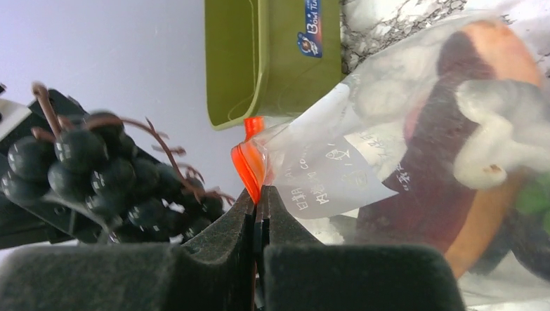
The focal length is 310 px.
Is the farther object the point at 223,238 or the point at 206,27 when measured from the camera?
the point at 206,27

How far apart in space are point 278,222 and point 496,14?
1.101ft

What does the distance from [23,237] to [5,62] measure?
47.0 centimetres

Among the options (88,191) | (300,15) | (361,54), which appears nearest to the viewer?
(88,191)

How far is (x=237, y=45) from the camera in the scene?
0.673m

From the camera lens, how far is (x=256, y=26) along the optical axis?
687 millimetres

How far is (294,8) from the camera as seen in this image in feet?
1.364

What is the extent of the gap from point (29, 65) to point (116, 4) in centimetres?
21.0

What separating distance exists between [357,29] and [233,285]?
1.599 feet

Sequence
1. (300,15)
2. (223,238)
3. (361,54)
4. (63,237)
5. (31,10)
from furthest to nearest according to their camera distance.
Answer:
(31,10) → (361,54) → (300,15) → (63,237) → (223,238)

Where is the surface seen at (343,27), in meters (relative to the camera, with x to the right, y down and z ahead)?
(0.112, -0.211, 0.499)

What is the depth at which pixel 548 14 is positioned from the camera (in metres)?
0.261

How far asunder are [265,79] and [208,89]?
0.270 metres

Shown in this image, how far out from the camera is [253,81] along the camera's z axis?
0.685 metres

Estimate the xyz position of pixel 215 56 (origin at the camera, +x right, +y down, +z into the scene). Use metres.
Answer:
(-0.127, -0.213, 0.652)

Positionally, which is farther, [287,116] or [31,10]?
[31,10]

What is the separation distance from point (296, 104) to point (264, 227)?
0.387m

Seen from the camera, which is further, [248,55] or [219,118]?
[248,55]

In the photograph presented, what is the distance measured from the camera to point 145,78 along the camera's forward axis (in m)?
0.678

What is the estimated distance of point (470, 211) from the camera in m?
0.243

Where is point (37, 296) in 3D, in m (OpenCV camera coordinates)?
(-0.024, 0.014, 0.030)

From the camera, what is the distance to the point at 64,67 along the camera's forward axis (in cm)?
61.0

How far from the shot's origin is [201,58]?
0.731 m
